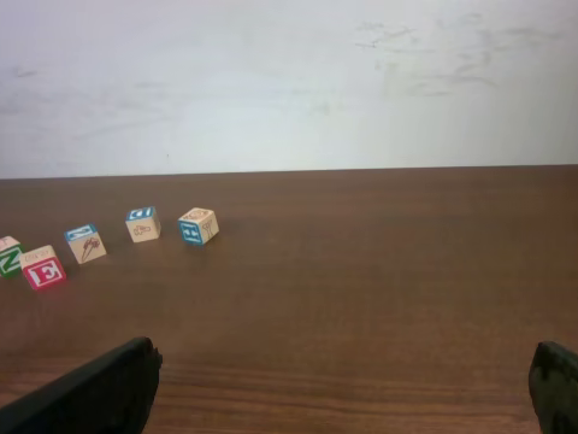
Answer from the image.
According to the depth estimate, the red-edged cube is 39.9 cm from the camera.
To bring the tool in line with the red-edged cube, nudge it left.
